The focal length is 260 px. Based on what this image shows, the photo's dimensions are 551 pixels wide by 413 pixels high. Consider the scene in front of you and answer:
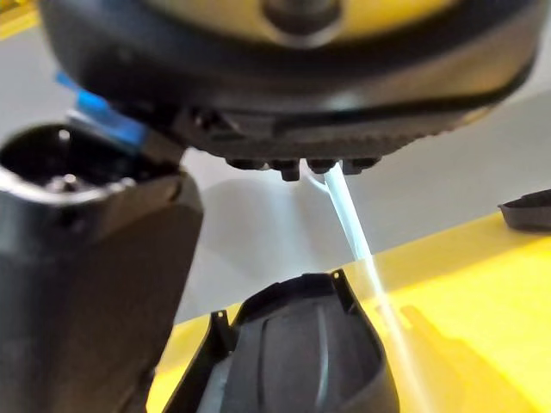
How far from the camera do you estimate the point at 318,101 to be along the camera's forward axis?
0.055 meters

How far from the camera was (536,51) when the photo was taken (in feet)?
0.163

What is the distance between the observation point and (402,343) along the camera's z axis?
0.542ft

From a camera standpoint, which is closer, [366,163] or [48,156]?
[48,156]

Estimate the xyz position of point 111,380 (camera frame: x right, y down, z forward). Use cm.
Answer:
(-4.2, 4.1, 6.3)

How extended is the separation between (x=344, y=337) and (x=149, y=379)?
13.4 centimetres

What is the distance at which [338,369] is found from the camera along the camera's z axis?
0.149 metres

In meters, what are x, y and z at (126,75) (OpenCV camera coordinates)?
(-0.030, -0.027, 0.051)

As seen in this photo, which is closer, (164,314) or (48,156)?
(48,156)

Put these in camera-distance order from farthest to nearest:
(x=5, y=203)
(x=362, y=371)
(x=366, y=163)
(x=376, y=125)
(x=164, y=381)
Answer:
(x=164, y=381)
(x=362, y=371)
(x=366, y=163)
(x=376, y=125)
(x=5, y=203)

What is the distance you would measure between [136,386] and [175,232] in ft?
0.149

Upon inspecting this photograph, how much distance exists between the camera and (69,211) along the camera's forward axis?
0.145 ft

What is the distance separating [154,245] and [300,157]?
47mm

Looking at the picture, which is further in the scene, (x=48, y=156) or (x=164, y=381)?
(x=164, y=381)

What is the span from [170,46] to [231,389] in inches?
7.06

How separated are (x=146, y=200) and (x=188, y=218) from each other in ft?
0.057

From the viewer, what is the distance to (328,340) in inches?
7.16

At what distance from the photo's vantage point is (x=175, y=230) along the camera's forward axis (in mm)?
72

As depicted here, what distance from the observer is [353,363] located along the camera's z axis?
5.86 inches

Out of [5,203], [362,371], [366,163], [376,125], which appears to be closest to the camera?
[5,203]

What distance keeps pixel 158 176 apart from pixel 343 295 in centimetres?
21.3

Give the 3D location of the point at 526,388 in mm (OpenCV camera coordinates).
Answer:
(105, 76, 108)

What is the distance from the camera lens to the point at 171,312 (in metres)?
0.081
